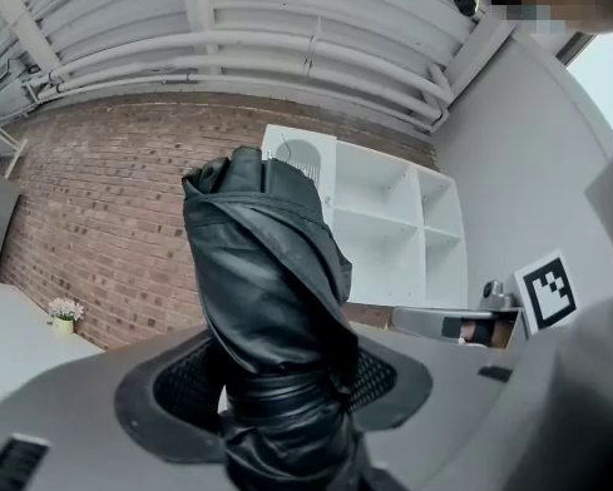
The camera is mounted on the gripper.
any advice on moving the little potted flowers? hold them by the pot and keep it upright so the blooms don't get crushed.
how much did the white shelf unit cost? can't tell from the photo
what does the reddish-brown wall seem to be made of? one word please brick
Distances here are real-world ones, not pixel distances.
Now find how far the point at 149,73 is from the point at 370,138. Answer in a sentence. The distance from the point at 370,138 to the point at 149,73 is 67.1 inches.
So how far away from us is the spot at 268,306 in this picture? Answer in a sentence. Relative to the camera, the spot at 268,306 sits at a depth of 3.2 inches.
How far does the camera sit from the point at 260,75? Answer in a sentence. The camera is separated from the point at 260,75 by 37.2 inches.
